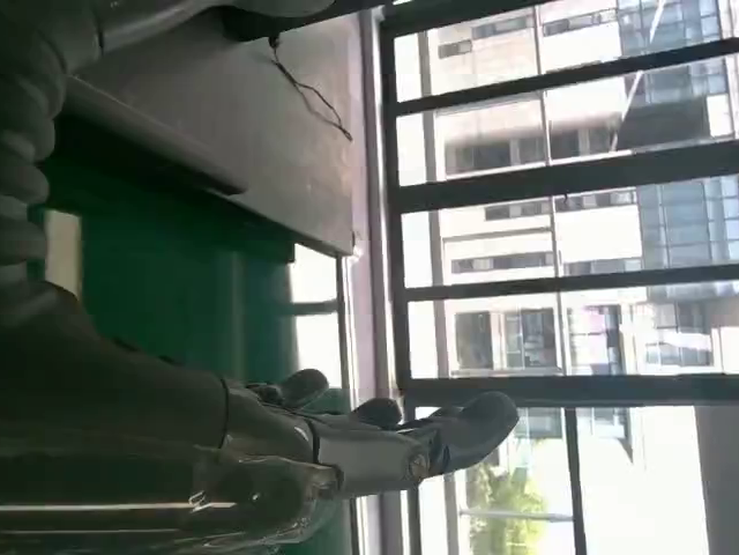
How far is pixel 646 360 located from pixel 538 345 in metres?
0.362

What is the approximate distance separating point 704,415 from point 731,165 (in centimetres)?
82.4

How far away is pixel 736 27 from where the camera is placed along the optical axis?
5.109ft

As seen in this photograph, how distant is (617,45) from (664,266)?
779mm

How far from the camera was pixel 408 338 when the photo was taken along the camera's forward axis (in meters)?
1.982

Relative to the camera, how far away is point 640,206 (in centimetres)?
168.6

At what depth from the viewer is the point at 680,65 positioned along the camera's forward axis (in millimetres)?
1621

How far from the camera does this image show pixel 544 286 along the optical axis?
5.911 ft

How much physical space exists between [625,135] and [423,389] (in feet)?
3.851

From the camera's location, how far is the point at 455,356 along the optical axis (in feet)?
6.334

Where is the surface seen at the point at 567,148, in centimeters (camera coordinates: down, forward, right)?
(-46.1, 176.3, 71.0)

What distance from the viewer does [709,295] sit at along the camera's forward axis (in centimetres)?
160.5

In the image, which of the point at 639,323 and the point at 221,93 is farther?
the point at 639,323

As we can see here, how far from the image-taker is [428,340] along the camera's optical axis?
194.7 cm

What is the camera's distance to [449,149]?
1.888 metres

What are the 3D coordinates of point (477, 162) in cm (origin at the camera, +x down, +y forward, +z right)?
(-43.1, 186.2, 40.6)

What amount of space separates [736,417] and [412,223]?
4.203 ft

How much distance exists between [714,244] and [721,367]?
1.327 ft

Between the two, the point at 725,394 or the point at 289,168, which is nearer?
the point at 289,168

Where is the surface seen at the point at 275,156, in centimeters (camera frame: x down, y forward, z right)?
(-12.2, 51.1, -9.5)
